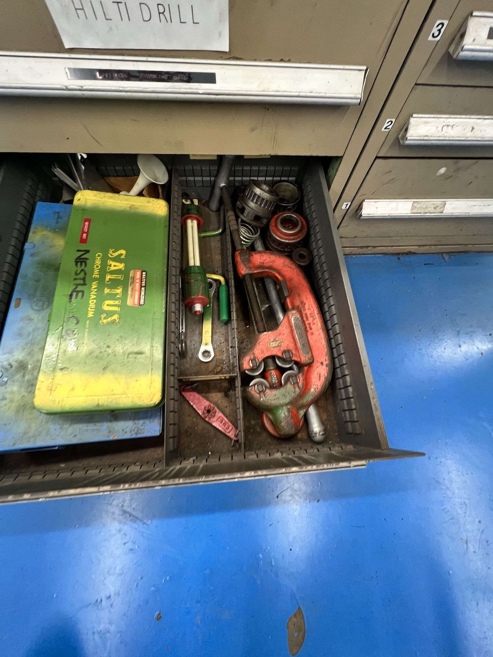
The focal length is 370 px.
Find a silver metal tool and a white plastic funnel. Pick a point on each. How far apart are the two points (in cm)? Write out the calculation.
Silver metal tool: at (207, 328), depth ≈ 70.8 cm
White plastic funnel: at (148, 174), depth ≈ 71.5 cm
Gap across the image ≈ 32.1 cm
Depth gap = 71.5 − 70.8 = 0.7 cm
Distance = √(gap across the image² + depth gap²) = √(32.1² + 0.7²) = 32.1 cm
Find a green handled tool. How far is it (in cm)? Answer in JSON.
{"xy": [222, 297], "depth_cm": 72.3}
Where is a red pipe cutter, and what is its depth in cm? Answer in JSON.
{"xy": [287, 344], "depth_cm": 65.9}
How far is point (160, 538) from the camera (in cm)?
63.1
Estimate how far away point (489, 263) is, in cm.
92.8
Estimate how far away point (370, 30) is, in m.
0.468
